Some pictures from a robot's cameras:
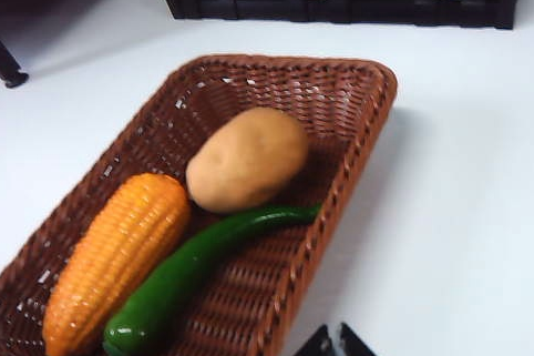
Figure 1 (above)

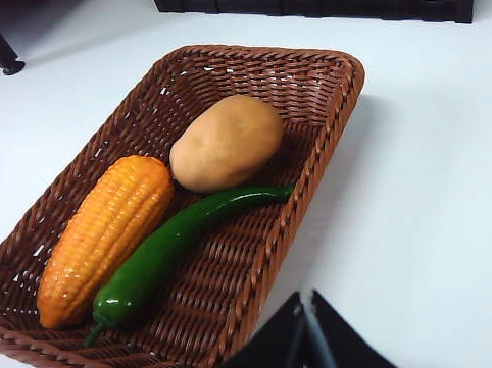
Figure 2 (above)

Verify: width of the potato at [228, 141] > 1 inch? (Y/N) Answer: Y
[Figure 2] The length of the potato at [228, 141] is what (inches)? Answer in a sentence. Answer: The longest visible dimension of the potato at [228, 141] is 3.5 inches.
